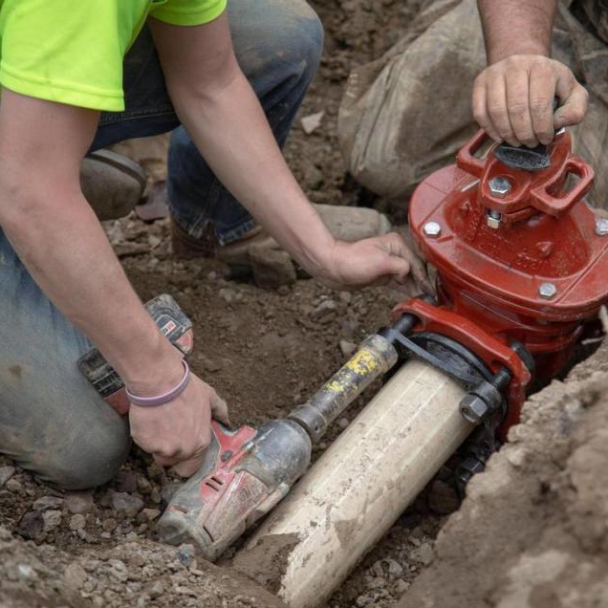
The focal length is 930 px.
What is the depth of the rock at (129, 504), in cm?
215.8
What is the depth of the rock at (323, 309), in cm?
279.9
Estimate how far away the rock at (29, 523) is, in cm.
201.4
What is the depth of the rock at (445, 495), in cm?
226.0
